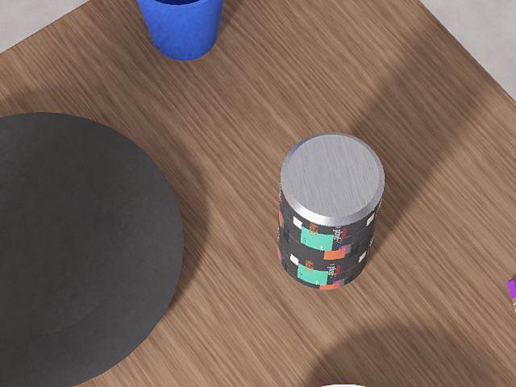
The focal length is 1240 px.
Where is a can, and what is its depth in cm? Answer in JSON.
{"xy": [328, 209], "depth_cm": 77.0}
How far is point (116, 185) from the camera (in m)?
0.900
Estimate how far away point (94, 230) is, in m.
0.891
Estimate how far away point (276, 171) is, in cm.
91.6
